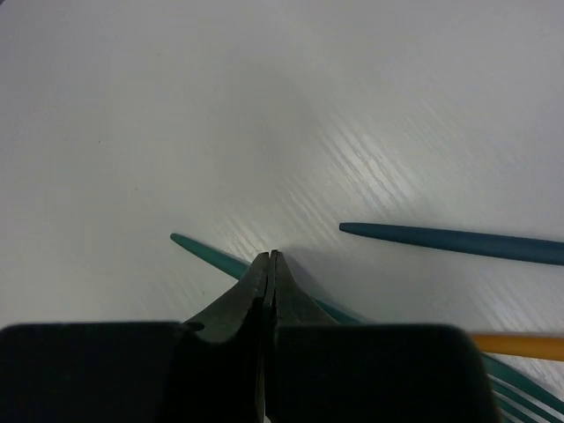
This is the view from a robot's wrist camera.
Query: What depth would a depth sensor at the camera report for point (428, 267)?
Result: About 137 mm.
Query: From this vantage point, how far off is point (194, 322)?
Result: About 76 mm.
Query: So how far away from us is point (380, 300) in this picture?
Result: About 141 mm.
